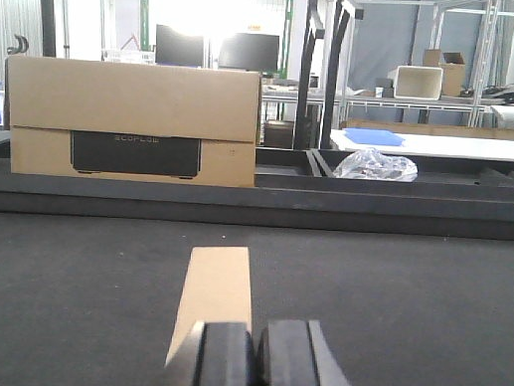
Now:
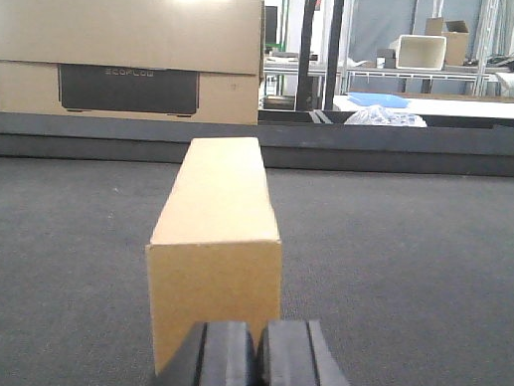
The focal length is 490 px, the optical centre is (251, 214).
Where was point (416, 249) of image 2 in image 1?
[392, 324]
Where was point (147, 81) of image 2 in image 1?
[152, 146]
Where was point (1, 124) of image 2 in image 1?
[16, 185]
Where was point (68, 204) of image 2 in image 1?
[78, 271]
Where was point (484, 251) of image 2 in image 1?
[453, 327]
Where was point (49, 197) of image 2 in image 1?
[61, 263]
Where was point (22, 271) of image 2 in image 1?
[39, 348]
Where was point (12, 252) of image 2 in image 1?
[30, 327]
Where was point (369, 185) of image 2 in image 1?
[355, 249]
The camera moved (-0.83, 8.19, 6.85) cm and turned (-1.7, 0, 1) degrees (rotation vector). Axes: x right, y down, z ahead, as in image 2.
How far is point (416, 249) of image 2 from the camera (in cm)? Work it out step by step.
Match in image 1: (392, 324)
Lens distortion: small
Without the rotation = (392, 324) rotated by (1.7, 0, -1) degrees = (393, 306)
Parallax in y = 306 - 249 = 57 px
Pixels from centre = 306 - 214 = 92 px
Depth = (focal length · move down - pixels from centre · move ahead) / parallax = (490 · 8.19 - 92 · 6.85) / 57 = (4013.1 - 630.2) / 57 = 3382.9 / 57 = 59.3 cm
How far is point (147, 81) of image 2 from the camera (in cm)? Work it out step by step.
Match in image 1: (152, 146)
Lens distortion: small
Without the rotation = (152, 146) rotated by (1.7, 0, -1) degrees = (150, 133)
Parallax in y = 133 - 81 = 52 px
Pixels from centre = 133 - 214 = -81 px
Depth = (focal length · move down - pixels from centre · move ahead) / parallax = (490 · 8.19 - (-81) · 6.85) / 52 = (4013.1 - (-554.85)) / 52 = 4567.95 / 52 = 87.8 cm
